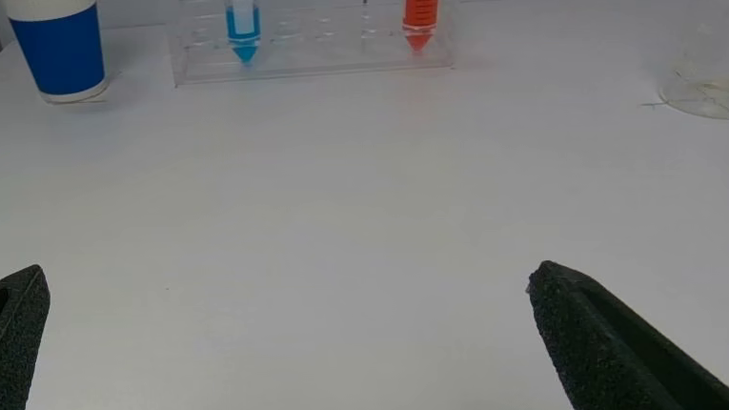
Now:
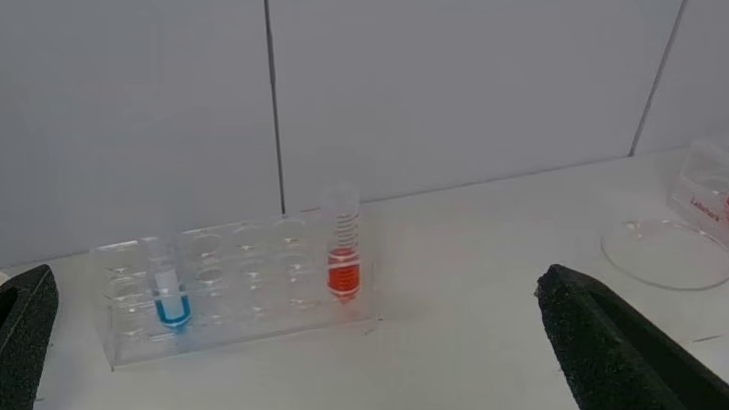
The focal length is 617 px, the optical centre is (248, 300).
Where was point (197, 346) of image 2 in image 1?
[263, 72]
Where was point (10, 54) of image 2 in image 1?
out of view
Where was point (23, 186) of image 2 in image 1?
out of view
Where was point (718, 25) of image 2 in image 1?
out of view
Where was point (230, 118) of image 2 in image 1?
out of view
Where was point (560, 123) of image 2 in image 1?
out of view
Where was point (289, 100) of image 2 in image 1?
out of view
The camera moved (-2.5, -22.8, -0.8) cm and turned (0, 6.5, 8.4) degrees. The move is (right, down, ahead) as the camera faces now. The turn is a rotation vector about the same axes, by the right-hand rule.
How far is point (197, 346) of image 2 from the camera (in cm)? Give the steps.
Match in image 1: (263, 72)
Lens distortion: small
Without the rotation = (263, 72) rotated by (0, -6.5, -8.4) degrees = (159, 76)
Parallax in y = 76 - 346 = -270 px
Pixels from centre = 76 - 300 = -224 px
Depth = (focal length * move down - pixels from centre * move ahead) / parallax = (617 * (-22.8) - (-224) * (-0.8)) / (-270) = (-14067.6 - 179.2) / (-270) = -14246.8 / (-270) = 52.8 cm
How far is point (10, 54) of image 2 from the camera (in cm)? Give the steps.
Match in image 1: out of view, so can't triangulate
Depth: about 52.0 cm
